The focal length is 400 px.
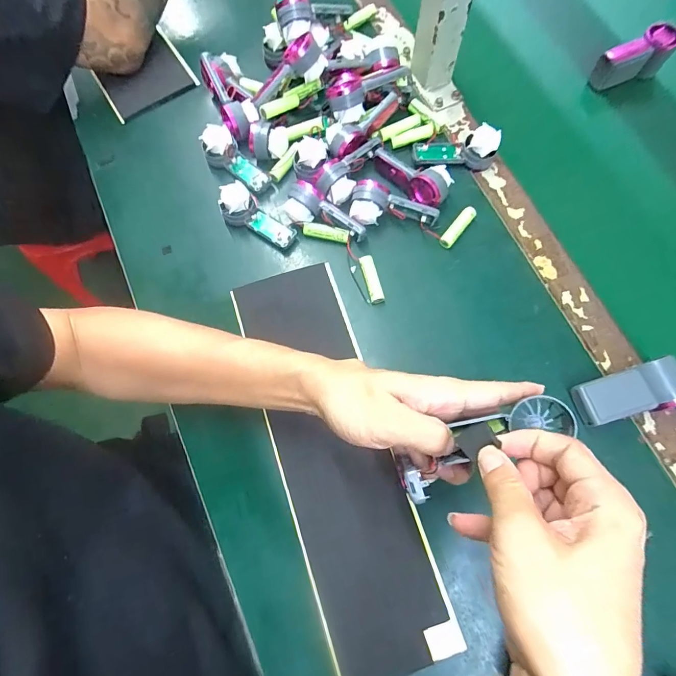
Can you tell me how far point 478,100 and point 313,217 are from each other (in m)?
0.312

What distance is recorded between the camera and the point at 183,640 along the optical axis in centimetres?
31.7

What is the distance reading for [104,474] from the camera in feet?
1.019

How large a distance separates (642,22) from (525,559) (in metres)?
0.730

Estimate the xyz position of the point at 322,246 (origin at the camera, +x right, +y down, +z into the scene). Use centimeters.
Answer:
(-1.6, -10.0, 43.7)

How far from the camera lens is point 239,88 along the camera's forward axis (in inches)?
18.58

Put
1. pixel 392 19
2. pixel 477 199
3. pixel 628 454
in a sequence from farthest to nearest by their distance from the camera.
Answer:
pixel 392 19
pixel 477 199
pixel 628 454

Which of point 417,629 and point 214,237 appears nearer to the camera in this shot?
point 417,629

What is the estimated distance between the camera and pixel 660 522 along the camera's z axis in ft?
1.180

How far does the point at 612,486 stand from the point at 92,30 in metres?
0.642

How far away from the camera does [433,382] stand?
0.892 feet

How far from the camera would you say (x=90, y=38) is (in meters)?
0.451

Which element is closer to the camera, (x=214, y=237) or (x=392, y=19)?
(x=214, y=237)

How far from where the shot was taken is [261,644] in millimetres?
341

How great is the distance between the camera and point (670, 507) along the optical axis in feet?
1.190

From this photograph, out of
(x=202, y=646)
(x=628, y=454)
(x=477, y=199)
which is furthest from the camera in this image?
(x=477, y=199)

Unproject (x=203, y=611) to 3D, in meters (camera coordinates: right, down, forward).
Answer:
(-0.117, 0.238, 0.347)

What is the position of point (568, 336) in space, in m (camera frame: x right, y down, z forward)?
(0.233, -0.002, 0.404)

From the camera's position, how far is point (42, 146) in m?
0.556

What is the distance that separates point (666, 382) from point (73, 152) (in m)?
0.769

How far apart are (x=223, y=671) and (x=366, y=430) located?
25.6 centimetres

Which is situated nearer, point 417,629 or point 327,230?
point 417,629

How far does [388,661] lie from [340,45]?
0.630 metres
